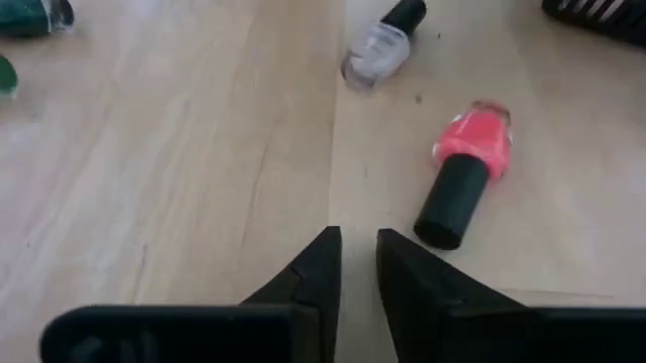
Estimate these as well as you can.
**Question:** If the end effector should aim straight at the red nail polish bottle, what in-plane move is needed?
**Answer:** You'd go 4.0 centimetres right and 2.6 centimetres up.

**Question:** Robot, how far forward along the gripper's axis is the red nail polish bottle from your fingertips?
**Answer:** Estimated 1.6 centimetres.

